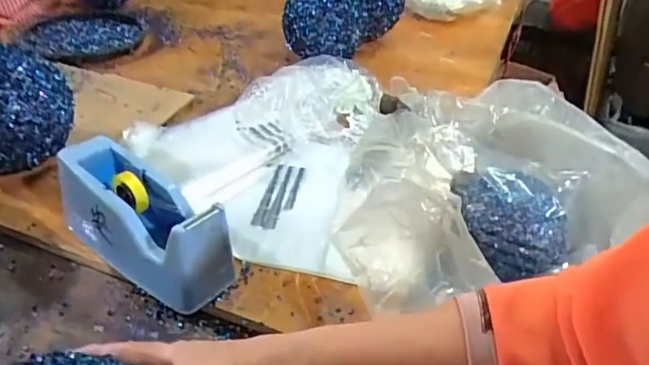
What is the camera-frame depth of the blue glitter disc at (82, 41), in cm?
103.8
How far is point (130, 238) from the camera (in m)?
0.513
